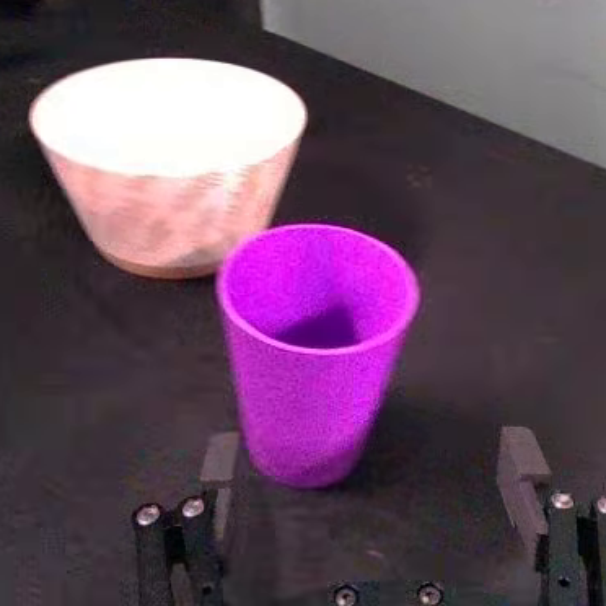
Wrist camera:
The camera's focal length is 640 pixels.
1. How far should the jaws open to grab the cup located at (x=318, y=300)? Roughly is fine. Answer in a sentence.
In reality, the cup located at (x=318, y=300) is 57 millimetres wide.
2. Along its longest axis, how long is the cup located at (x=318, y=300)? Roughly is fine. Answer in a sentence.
End to end, the cup located at (x=318, y=300) spans about 93 millimetres.
